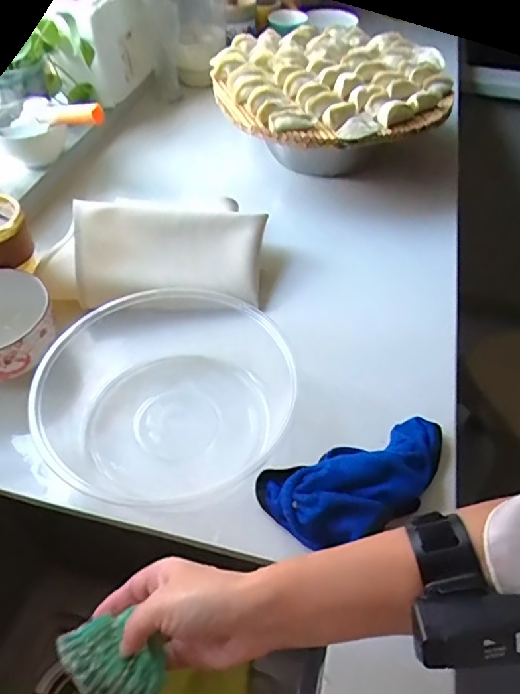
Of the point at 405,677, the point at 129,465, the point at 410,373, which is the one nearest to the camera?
the point at 405,677

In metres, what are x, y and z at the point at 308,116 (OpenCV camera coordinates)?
(0.063, -0.302, 0.665)

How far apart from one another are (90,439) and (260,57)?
0.653 m

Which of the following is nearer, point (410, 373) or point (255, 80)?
point (255, 80)

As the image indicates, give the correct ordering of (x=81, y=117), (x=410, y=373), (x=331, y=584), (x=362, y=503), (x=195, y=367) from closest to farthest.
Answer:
(x=331, y=584), (x=362, y=503), (x=195, y=367), (x=81, y=117), (x=410, y=373)

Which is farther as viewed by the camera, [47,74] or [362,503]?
[47,74]

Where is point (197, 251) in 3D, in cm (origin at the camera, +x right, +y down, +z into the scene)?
(-7.7, -12.0, 63.5)

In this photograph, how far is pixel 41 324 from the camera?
0.517 metres

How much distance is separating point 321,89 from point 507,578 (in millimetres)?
663

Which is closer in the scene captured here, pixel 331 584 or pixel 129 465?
pixel 331 584

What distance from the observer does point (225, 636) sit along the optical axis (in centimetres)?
32.2

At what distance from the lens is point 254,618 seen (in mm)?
319

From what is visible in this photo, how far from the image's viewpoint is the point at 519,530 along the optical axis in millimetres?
298

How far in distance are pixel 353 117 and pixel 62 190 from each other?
1.488 ft

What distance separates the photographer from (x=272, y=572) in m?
0.325

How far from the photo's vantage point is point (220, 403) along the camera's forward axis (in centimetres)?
53.1

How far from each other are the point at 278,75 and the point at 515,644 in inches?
29.62

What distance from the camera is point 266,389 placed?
1.781 ft

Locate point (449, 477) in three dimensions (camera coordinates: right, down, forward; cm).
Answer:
(17.6, 12.1, 47.3)

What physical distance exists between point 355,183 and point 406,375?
1.430ft

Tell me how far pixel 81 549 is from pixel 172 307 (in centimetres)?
28.2

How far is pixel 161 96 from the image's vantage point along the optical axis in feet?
3.211

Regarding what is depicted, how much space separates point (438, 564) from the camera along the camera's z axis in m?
0.311
